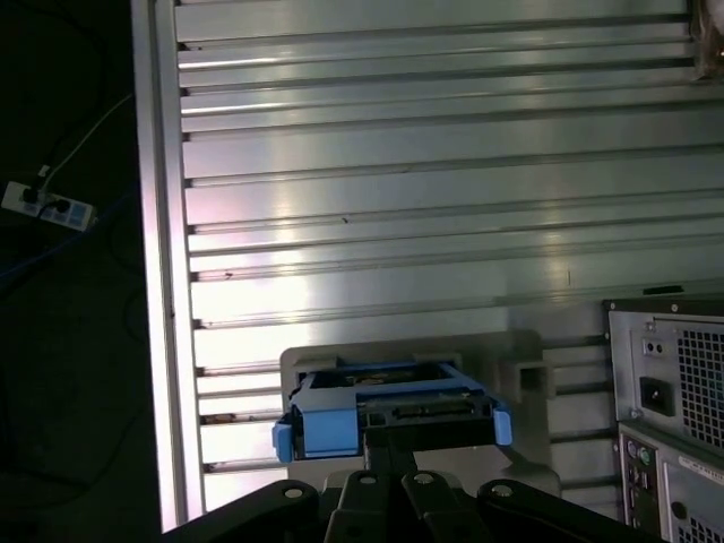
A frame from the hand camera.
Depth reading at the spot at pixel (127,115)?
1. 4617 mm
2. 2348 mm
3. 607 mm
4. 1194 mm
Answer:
4
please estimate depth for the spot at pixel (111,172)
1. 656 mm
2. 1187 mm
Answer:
2
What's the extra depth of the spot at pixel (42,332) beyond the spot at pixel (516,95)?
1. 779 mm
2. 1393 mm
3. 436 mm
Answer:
1
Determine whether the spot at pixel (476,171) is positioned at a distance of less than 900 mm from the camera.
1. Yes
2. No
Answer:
1
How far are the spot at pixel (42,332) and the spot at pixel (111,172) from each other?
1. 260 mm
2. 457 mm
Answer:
2
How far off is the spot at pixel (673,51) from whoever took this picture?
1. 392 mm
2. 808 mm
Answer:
1
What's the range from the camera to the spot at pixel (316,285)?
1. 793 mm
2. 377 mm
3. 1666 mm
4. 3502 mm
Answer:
2
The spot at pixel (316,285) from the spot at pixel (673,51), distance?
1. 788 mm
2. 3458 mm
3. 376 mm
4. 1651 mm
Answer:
3
